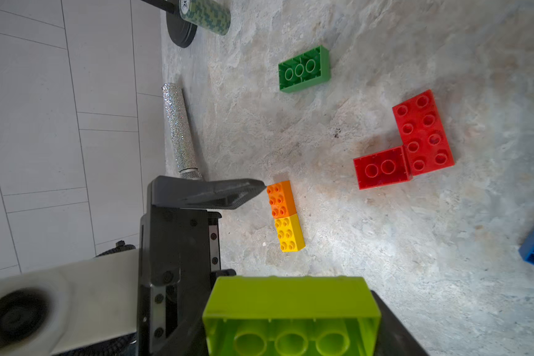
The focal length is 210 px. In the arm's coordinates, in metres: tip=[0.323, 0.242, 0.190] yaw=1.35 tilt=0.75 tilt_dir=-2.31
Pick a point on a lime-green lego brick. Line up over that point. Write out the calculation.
Lime-green lego brick: at (289, 309)
Going straight down, the gripper lands at: (289, 299)
Error right in the image ≈ 0.016 m
Error up in the image ≈ 0.013 m (measured parallel to the ground, though from here the point appears below the landing spot)
Image right, in the arm's axes = (cos(yaw), sin(yaw)) = (cos(1.35), sin(1.35)) = (0.219, 0.976)
Image up, in the arm's axes = (-sin(yaw), cos(yaw)) = (-0.976, 0.219)
Move = error right × image right + error up × image up = 0.016 × (0.219, 0.976) + 0.013 × (-0.976, 0.219) = (-0.009, 0.018) m
Target = tip + move = (0.323, 0.242) + (-0.009, 0.018) = (0.314, 0.260) m
Length of the move = √((-0.009)² + 0.018²) = 0.02012 m
Lined up before the move (within 0.02 m)? 0.02012 ≥ 0.02, so no
